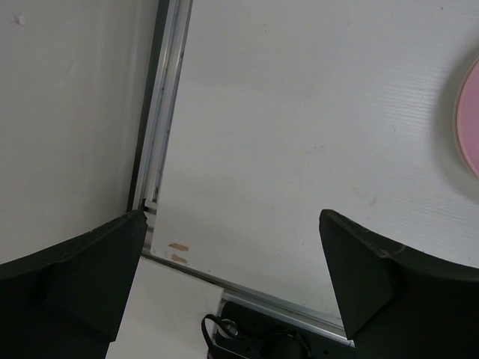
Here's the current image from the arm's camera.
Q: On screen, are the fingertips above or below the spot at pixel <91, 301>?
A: above
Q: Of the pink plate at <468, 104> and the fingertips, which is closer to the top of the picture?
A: the pink plate at <468, 104>
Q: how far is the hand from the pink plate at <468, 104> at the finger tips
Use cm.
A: 31.2
